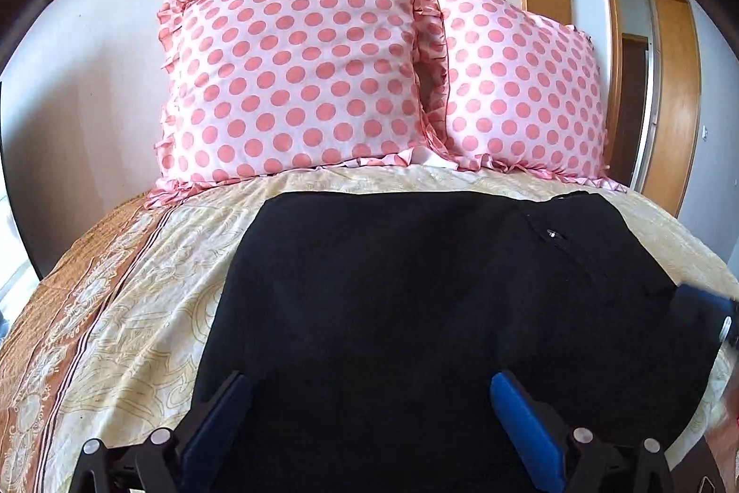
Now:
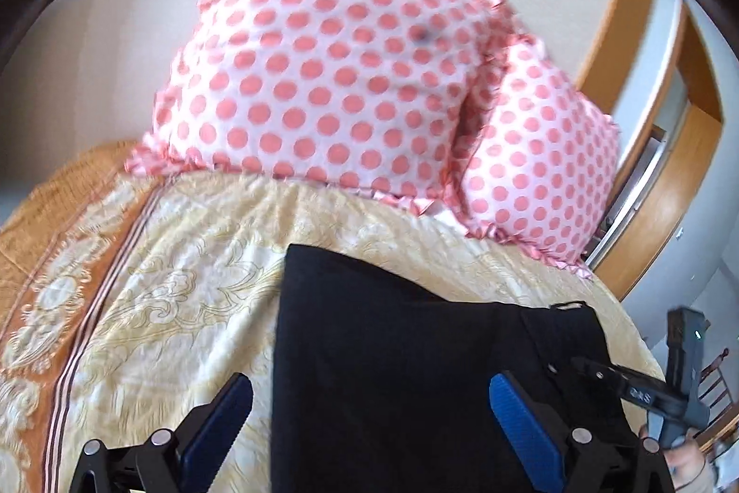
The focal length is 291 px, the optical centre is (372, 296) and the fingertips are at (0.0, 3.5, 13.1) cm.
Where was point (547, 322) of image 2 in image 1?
[550, 210]
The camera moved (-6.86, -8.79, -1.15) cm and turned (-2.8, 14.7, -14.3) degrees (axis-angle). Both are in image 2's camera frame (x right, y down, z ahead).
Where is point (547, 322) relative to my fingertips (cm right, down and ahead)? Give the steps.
Match in image 1: (550, 210)
Lens distortion: too large to triangulate
Depth ≈ 26.8 cm
Right of the camera ≈ 18.6 cm
Down from the camera ≈ 2.8 cm
From the fingertips = (right, down, depth) - fingertips = (18.6, 2.8, 26.8) - (0.0, 3.5, 13.1) = (18.6, -0.7, 13.7) cm
Between the fingers? no
